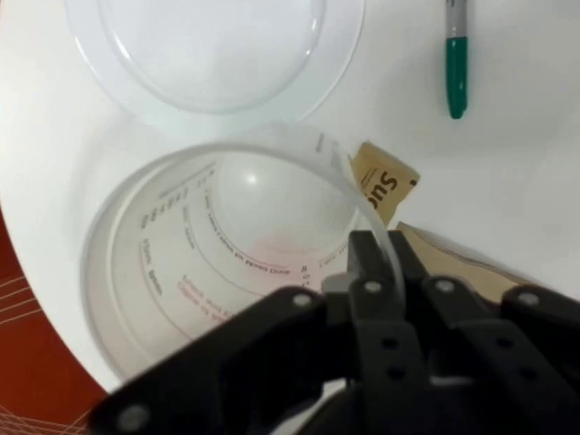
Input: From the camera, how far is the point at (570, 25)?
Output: 12.3 inches
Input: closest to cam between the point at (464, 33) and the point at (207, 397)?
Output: The point at (207, 397)
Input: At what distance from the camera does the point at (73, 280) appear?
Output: 15.6 inches
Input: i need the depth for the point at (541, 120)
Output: 13.1 inches
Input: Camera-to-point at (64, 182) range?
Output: 14.4 inches
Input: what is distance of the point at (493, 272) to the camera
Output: 14.6 inches
